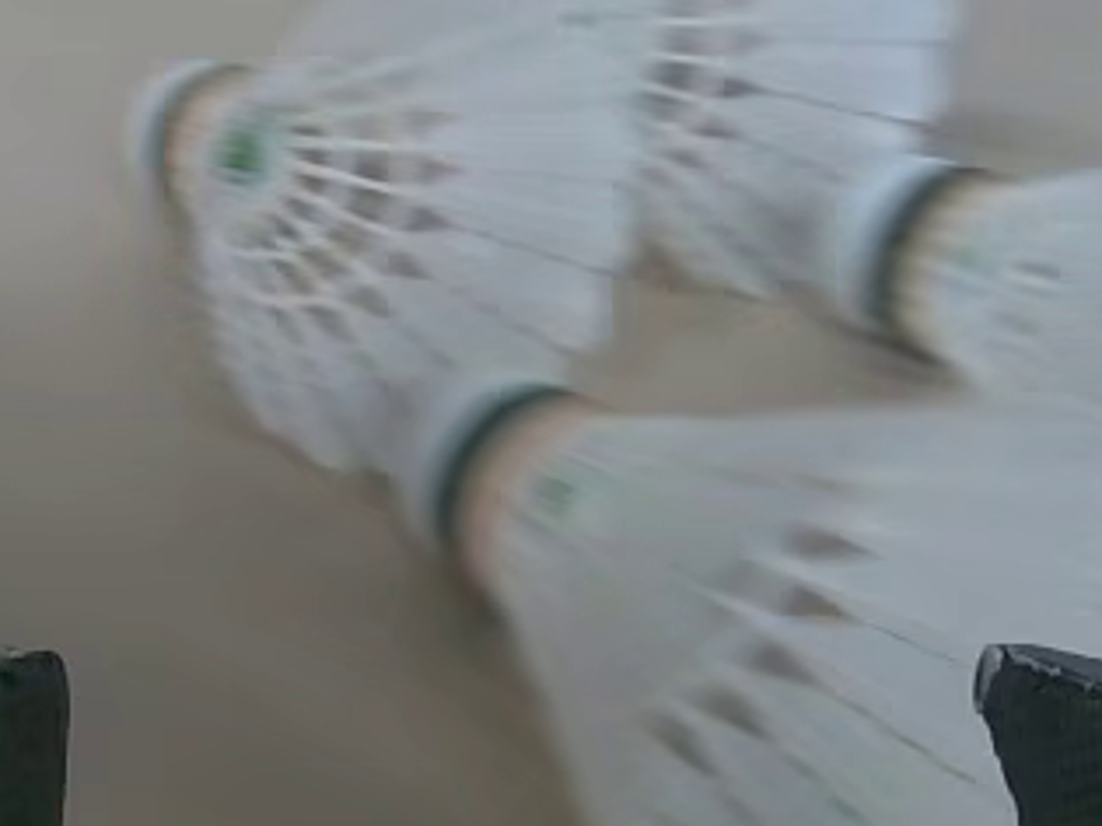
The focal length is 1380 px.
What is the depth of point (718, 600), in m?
0.128
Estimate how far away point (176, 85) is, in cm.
20.9
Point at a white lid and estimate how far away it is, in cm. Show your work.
Pixel: (865, 211)
Edges: (837, 307), (909, 155)
Span in the image = sqrt((909 - 837)^2 + (307 - 155)^2) = 168 px
Actual span: about 2.3 cm
Distance = focal length * actual span / span in the image = 1380 * 2.3 / 168 = 18.9 cm
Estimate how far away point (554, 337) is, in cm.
17.8
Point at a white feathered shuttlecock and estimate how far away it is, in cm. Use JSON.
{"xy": [781, 15], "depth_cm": 20.2}
